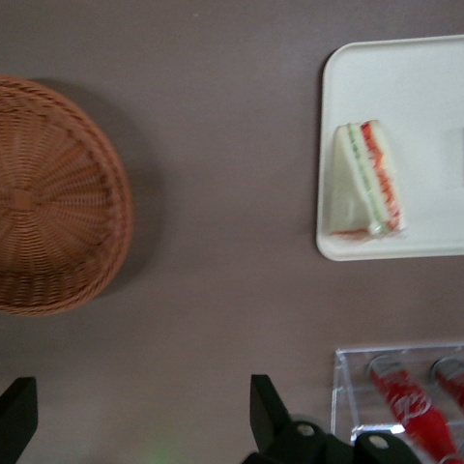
Q: Camera distance of the round reddish-brown basket?
Options: 92 centimeters | 48 centimeters | 25 centimeters
A: 48 centimeters
Q: How far off is the tray near <427, 87> from whoever took this picture?
Options: 31 centimeters | 44 centimeters
A: 44 centimeters
